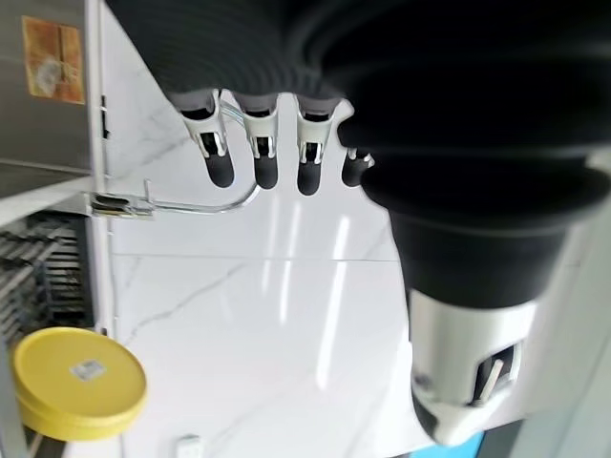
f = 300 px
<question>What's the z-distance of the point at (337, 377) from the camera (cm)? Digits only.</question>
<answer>104.6</answer>
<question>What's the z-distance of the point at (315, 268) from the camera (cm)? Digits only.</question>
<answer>88.4</answer>
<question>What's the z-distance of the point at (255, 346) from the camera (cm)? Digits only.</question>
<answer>88.5</answer>
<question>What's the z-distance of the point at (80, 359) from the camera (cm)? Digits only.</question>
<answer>42.3</answer>
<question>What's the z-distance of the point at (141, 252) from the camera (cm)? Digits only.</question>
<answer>69.4</answer>
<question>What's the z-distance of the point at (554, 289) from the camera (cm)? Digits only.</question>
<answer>122.1</answer>
